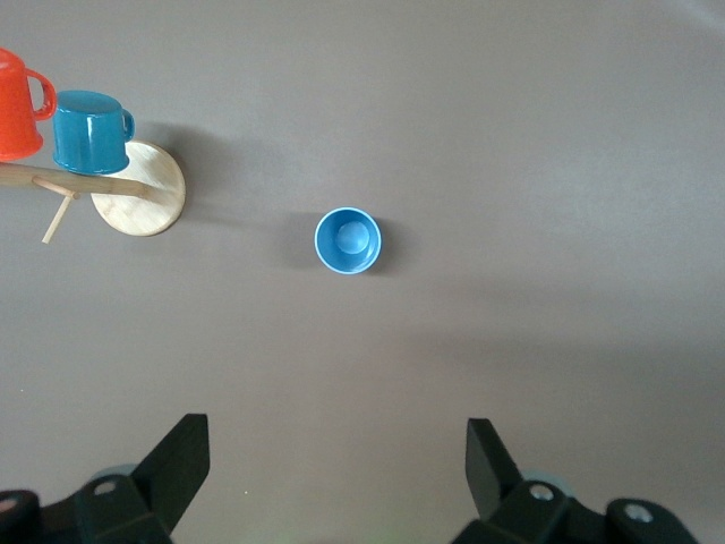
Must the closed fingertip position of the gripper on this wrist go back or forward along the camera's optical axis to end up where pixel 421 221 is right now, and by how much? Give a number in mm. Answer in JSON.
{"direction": "forward", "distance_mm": 453}

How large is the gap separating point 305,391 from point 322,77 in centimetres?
44.7

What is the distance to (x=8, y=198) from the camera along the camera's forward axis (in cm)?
62.5

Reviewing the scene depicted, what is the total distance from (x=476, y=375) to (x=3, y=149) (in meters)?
0.598

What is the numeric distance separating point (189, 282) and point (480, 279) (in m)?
0.420

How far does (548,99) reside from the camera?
0.591 m

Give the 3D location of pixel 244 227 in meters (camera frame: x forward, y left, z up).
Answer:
(0.624, 0.173, 0.071)

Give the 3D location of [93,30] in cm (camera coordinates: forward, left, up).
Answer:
(59.0, 36.9, 33.4)

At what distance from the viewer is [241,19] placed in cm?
58.4

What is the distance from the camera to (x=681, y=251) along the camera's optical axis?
61.6 cm

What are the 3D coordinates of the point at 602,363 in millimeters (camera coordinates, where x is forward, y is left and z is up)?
(642, -347, -127)

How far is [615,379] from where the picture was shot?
645mm

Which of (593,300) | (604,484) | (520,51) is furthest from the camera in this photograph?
(604,484)

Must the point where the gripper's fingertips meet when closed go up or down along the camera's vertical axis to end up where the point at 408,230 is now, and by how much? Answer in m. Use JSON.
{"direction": "up", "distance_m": 0.127}

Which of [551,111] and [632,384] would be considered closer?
[551,111]

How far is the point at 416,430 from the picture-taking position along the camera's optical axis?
0.662 metres

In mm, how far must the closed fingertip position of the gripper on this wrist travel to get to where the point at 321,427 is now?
530

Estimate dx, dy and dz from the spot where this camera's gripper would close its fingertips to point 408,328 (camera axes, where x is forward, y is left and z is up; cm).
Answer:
(47.5, -7.2, -1.2)

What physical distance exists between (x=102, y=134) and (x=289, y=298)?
30.4 cm

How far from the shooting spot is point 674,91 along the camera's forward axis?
1.923 feet

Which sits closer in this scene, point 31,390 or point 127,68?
point 127,68

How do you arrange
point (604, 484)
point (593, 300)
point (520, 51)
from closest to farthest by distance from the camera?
point (520, 51), point (593, 300), point (604, 484)

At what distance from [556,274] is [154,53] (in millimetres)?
636

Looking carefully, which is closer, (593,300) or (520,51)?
(520,51)

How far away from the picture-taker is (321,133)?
0.603m

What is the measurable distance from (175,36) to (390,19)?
29.1 cm

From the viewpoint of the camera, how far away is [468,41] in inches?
22.93
